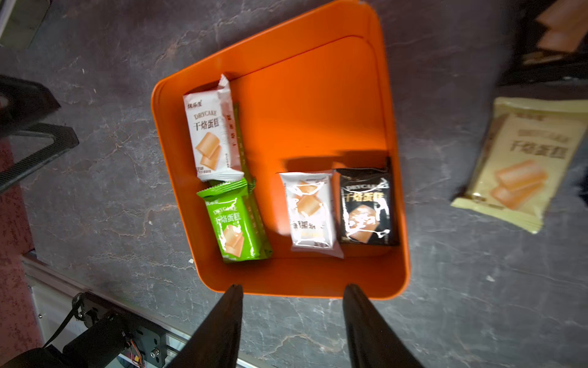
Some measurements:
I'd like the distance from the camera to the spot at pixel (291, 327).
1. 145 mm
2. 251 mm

2.

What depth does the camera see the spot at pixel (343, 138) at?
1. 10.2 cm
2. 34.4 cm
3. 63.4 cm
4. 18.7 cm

4.

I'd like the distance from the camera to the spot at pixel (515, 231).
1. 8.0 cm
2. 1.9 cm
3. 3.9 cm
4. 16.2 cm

4.

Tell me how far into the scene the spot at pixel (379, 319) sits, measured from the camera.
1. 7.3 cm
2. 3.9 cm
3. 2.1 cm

1.

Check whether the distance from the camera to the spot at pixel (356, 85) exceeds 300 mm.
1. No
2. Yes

1.

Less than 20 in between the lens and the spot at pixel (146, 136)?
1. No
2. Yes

2.

